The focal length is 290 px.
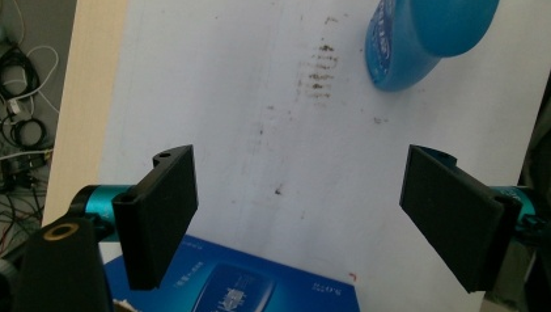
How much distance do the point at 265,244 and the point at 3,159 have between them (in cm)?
149.7

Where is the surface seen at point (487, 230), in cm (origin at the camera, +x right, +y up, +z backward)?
(4.9, -1.7, -6.6)

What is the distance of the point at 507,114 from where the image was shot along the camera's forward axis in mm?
311

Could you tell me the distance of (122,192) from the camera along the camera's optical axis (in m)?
0.08

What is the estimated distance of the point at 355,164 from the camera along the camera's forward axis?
33.5 centimetres

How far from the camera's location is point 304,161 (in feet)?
1.12

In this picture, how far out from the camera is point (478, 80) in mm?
313

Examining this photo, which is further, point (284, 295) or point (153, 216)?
point (284, 295)

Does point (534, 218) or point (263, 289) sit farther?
point (263, 289)

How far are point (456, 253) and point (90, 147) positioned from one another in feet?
1.46

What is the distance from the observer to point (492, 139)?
0.31 m

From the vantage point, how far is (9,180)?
1.25 m

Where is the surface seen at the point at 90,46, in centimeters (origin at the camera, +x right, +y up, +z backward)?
(-25.3, 15.0, -38.7)

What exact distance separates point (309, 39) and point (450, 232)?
30.2 cm

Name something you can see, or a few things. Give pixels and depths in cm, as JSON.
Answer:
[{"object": "bottle", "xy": [423, 38], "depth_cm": 18.1}]

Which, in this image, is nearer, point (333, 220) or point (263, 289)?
point (263, 289)

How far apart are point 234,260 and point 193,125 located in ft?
0.57

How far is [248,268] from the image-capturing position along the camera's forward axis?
12.67 inches
